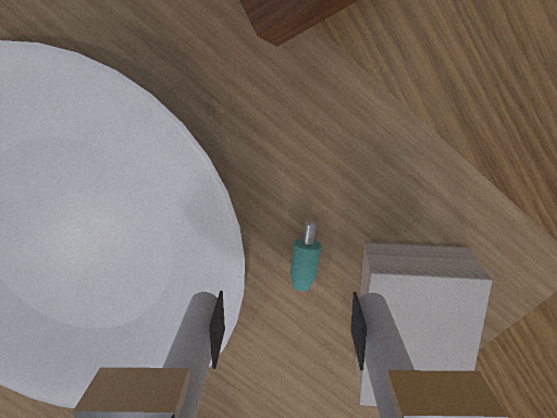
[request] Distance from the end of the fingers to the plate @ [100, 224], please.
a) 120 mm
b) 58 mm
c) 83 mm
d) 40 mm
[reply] a
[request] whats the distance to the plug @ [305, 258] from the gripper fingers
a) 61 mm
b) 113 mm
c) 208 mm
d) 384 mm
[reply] a
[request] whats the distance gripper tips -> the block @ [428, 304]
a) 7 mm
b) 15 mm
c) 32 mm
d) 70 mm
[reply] d
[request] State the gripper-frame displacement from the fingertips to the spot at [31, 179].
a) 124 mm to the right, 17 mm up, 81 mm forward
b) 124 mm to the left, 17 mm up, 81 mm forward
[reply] b
